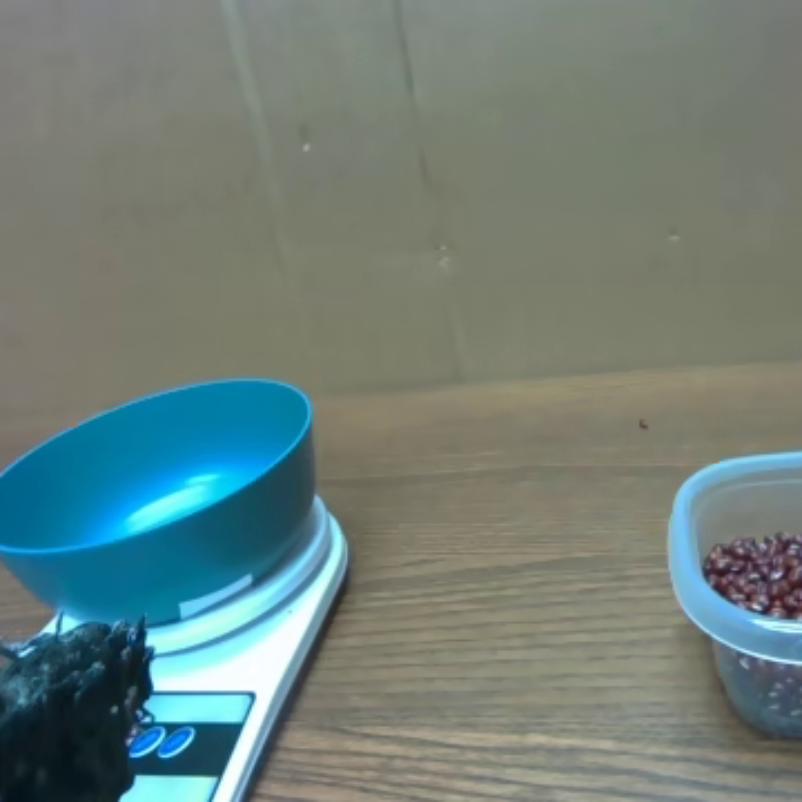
My fingers vs the white scale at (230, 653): how far apart, left to right? Roughly is fine. Reply in plain English. Answer: From here, 5 in left.
Looking at the gripper, is the blue bowl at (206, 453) off to its left or its right? Reply in plain English. Answer: Left, as far as I can tell.
How much approach distance remains between the fingertips and the white scale? Roughly is fine. Reply in plain English. Answer: The white scale: 7 in.
